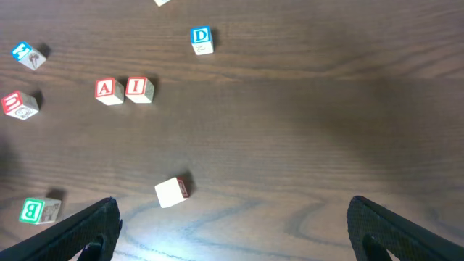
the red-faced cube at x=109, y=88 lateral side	Left.
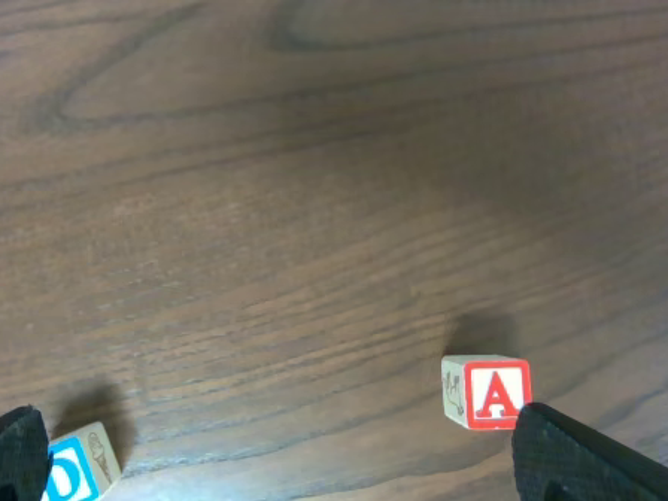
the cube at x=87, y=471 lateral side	Left.
